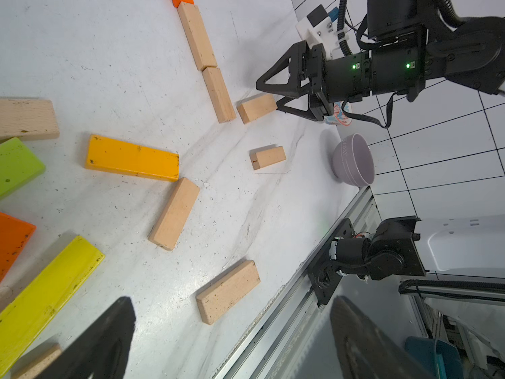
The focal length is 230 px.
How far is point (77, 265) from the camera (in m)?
0.185
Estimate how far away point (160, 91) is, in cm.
28.3
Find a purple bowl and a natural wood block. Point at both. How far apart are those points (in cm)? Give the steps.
Purple bowl: pixel (353, 166), depth ~ 48.0 cm
Natural wood block: pixel (216, 299), depth ~ 25.9 cm
Offset across the image ~ 31.8 cm
Depth offset = 48.0 - 25.9 = 22.1 cm
Total distance = sqrt(offset across the image**2 + depth offset**2) = sqrt(31.8**2 + 22.1**2) = 38.7 cm
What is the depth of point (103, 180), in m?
0.222
